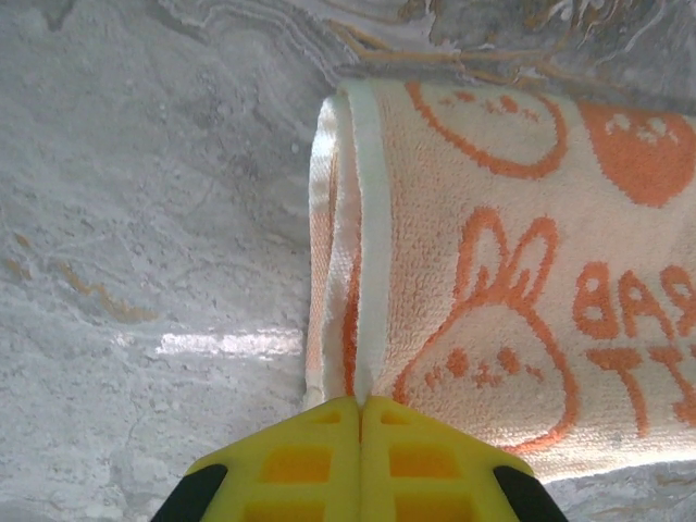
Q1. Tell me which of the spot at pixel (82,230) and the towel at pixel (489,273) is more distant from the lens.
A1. spot at pixel (82,230)

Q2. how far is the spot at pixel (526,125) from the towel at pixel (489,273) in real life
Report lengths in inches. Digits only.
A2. 1.8

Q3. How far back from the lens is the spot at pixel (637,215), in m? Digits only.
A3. 0.126

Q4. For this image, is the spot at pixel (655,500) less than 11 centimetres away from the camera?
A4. No

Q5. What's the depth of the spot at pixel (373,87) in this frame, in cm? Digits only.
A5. 10.7

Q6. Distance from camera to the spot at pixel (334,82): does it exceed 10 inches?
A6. No

